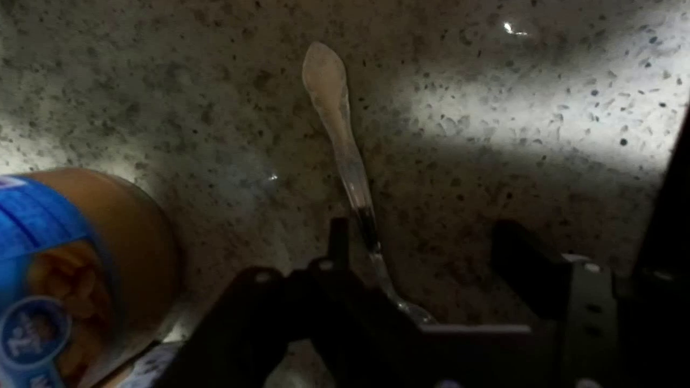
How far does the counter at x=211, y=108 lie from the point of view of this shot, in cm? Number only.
18.3

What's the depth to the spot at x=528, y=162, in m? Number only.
0.158

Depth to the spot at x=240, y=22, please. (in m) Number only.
0.172

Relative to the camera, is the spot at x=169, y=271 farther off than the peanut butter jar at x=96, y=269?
Yes.

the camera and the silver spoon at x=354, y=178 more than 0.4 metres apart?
No.

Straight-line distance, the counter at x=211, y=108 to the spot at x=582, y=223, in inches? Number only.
6.6

